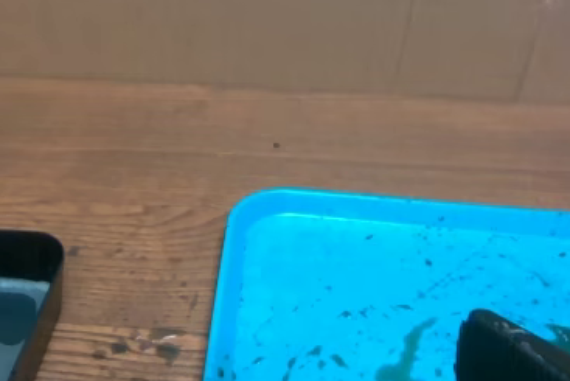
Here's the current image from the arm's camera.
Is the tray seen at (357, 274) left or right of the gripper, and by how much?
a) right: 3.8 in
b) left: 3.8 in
a

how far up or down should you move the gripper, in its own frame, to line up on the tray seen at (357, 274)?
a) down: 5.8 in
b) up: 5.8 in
a

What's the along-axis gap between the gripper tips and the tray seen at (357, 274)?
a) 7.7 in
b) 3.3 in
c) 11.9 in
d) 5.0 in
a

